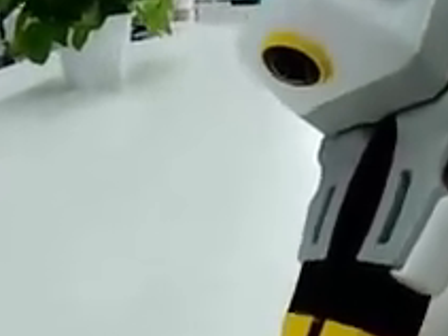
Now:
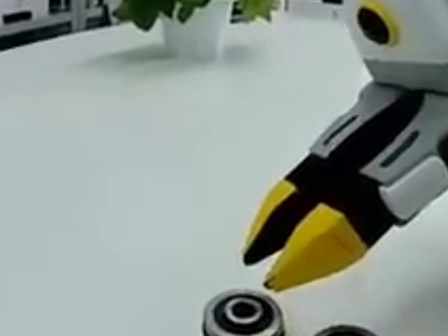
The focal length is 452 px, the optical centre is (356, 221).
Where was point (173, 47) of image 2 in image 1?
[74, 78]
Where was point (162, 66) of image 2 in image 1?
[67, 100]
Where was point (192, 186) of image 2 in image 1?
[92, 252]
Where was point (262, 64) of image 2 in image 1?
[171, 81]
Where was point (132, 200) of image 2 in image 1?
[27, 285]
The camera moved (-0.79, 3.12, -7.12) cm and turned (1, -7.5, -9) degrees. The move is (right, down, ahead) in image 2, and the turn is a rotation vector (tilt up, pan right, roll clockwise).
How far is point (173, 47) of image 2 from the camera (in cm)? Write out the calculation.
In image 1: (74, 78)
Lens distortion: too large to triangulate
Estimated depth ~ 79.9 cm
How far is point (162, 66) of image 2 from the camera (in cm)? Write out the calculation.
In image 1: (67, 100)
Lens distortion: too large to triangulate
Estimated depth ~ 75.5 cm
